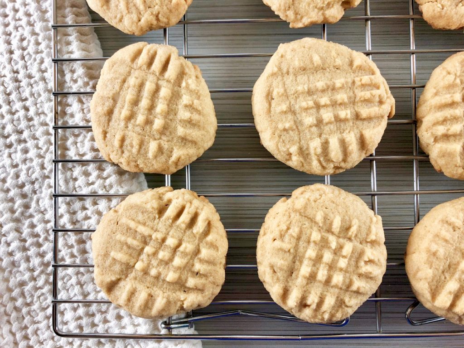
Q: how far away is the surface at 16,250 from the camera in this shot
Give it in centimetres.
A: ~25.4 cm.
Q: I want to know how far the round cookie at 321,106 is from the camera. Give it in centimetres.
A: ~23.4 cm.
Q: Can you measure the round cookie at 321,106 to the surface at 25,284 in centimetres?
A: ~17.4 cm.
